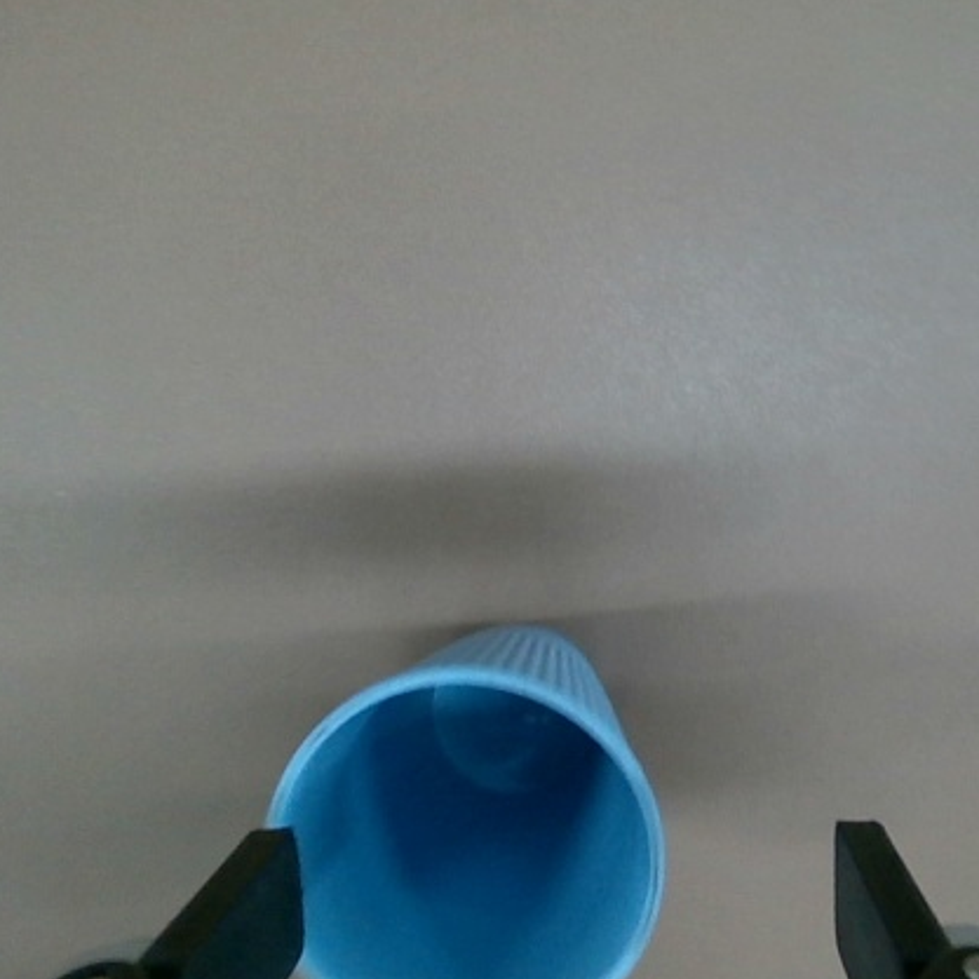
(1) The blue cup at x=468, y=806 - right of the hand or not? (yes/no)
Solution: No.
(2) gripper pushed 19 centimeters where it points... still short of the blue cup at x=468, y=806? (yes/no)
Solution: No.
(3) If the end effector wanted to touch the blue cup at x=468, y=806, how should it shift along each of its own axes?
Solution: Left: 3.5 centimeters, down: 3.8 centimeters and forward: 9.6 centimeters.
